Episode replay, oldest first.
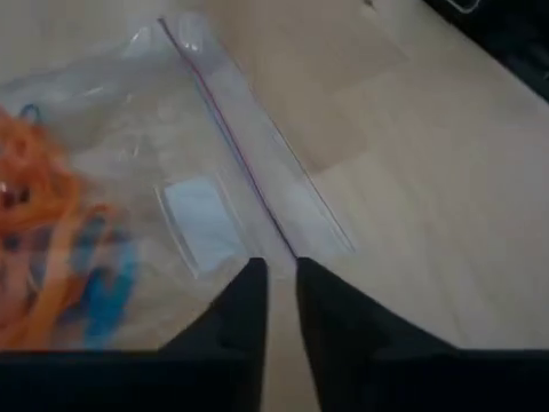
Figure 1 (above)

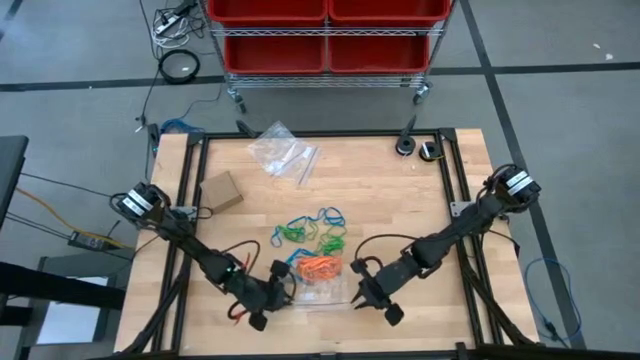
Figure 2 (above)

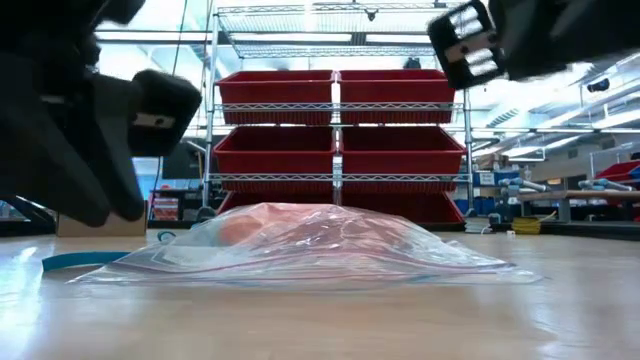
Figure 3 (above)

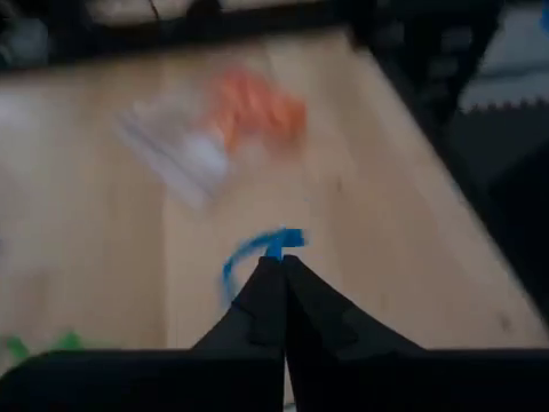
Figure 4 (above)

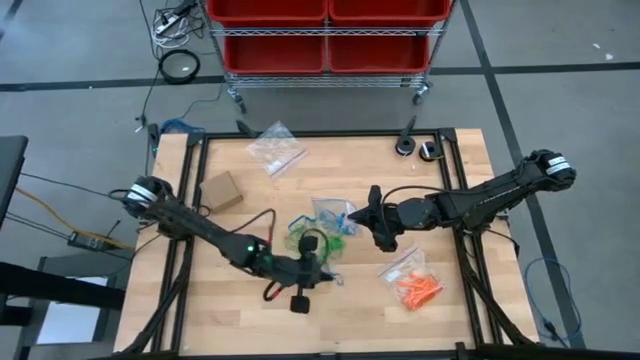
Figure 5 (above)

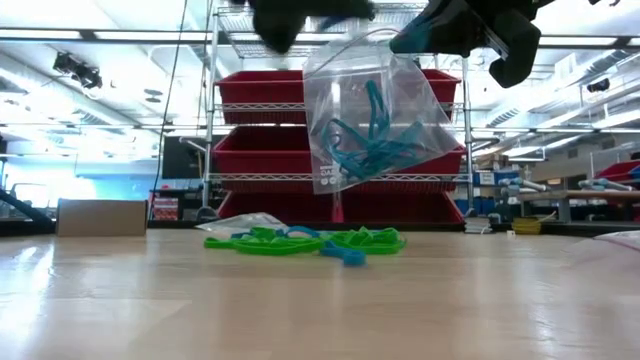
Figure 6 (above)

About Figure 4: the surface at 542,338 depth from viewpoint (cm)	24
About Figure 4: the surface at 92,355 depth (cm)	3
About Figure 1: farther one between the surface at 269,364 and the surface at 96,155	surface at 96,155
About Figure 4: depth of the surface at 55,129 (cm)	38
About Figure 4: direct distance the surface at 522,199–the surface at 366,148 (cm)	13
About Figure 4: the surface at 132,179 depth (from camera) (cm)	33
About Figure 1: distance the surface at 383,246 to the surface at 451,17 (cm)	13
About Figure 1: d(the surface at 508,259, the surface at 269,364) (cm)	9
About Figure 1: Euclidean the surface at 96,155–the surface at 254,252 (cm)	10
